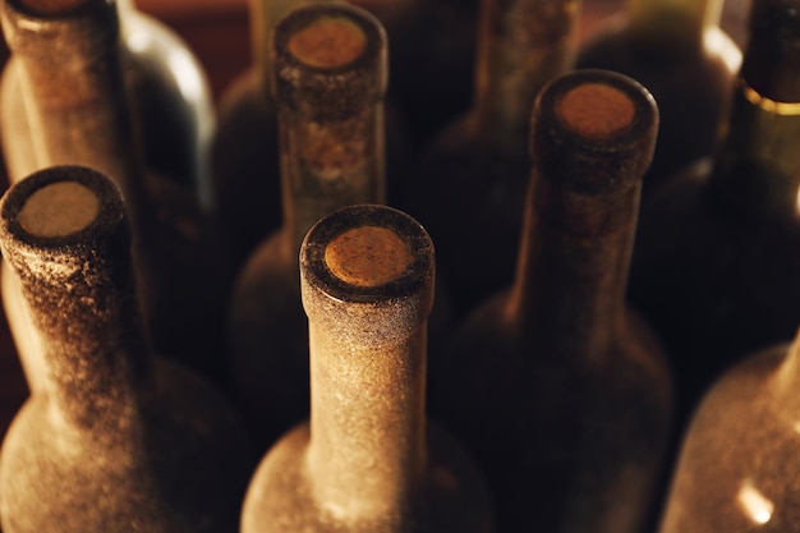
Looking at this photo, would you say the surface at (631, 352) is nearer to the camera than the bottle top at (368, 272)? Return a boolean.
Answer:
False
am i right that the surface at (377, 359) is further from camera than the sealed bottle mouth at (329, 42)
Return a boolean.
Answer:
False
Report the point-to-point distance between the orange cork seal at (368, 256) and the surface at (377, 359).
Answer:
Around 2.2 cm
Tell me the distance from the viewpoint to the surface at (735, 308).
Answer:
Around 46.8 cm
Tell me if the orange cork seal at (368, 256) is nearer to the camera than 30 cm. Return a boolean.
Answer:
False
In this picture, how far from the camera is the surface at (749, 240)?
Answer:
Around 46.3 cm
